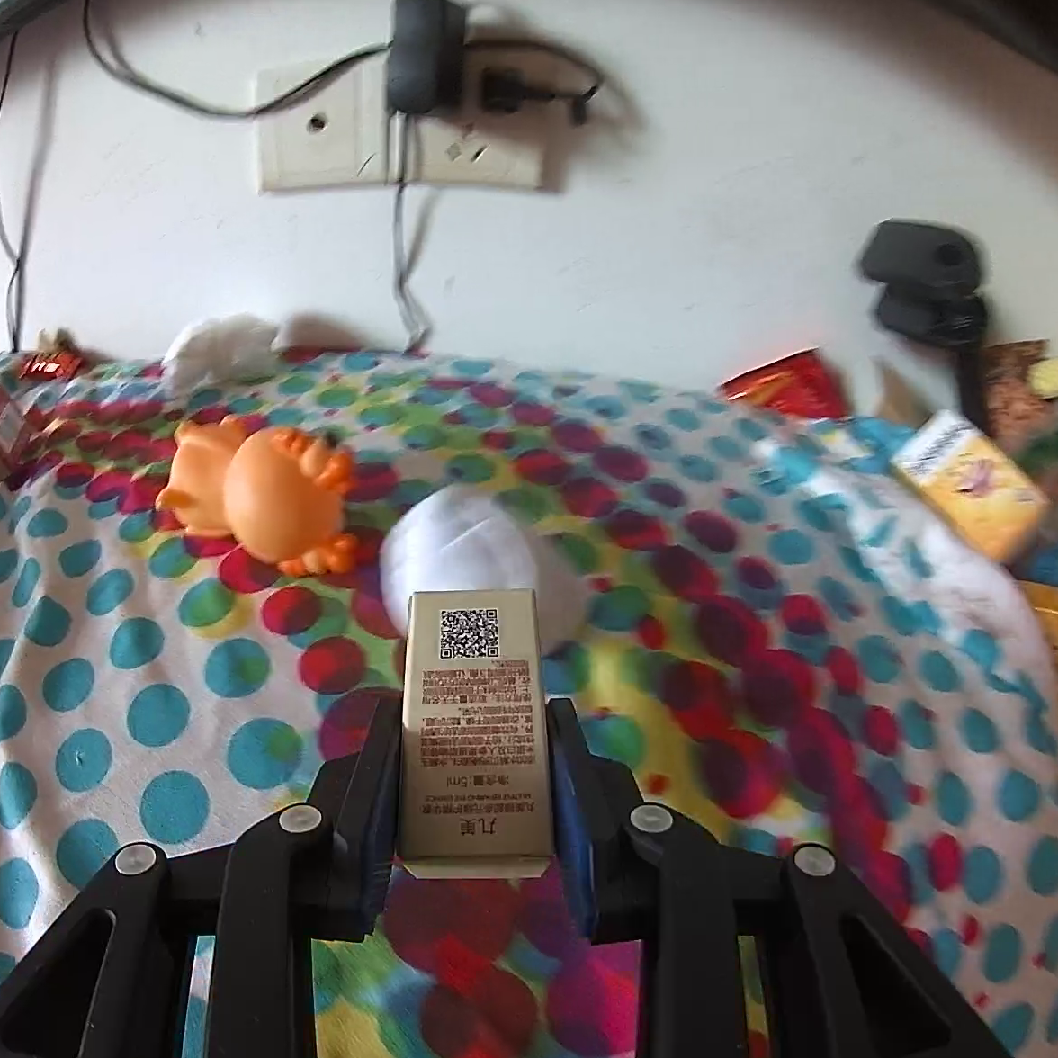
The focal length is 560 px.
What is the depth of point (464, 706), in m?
0.107
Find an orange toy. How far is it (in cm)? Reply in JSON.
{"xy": [269, 492], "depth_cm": 18.3}
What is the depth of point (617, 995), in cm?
10.9
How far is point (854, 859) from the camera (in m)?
0.130
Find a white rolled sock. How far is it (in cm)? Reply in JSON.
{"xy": [466, 548], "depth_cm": 16.0}
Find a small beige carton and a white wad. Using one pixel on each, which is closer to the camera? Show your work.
Small beige carton: pixel (473, 729), depth ≈ 10.4 cm
White wad: pixel (218, 346), depth ≈ 29.6 cm
Compare the depths: 10.4 < 29.6
Answer: small beige carton
